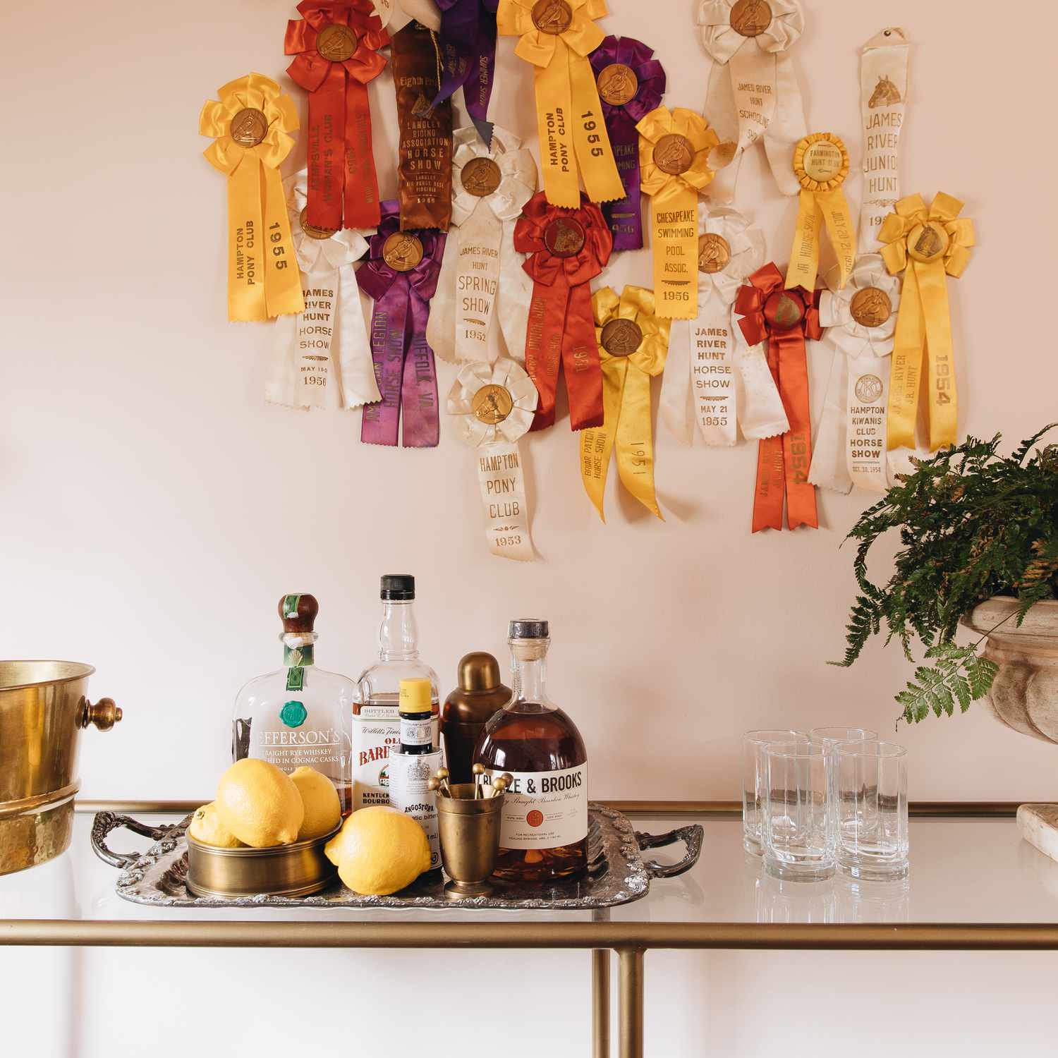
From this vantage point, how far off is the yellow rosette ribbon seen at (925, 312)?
The yellow rosette ribbon seen at (925, 312) sits about 1399 millimetres away.

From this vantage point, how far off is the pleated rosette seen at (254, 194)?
The pleated rosette seen at (254, 194) sits about 1412 millimetres away.

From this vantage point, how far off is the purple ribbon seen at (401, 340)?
The purple ribbon seen at (401, 340) sits about 1424 millimetres away.

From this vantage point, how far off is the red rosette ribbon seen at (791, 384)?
The red rosette ribbon seen at (791, 384) sits about 1415 millimetres away.

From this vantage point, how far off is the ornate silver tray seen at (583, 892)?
The ornate silver tray seen at (583, 892) sits about 1151 millimetres away.

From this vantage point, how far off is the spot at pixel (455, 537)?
The spot at pixel (455, 537) sits about 1427 millimetres away.

